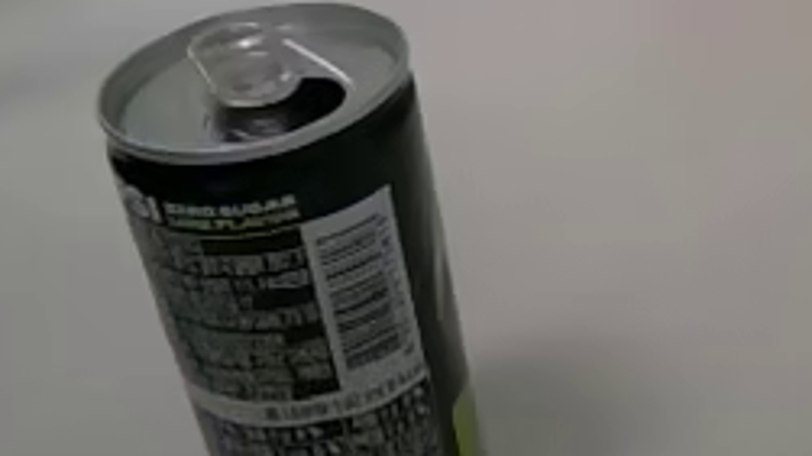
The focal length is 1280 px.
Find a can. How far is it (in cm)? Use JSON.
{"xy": [283, 215], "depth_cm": 19.6}
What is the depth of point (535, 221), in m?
0.350
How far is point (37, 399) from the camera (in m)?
0.306
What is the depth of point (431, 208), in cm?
22.1
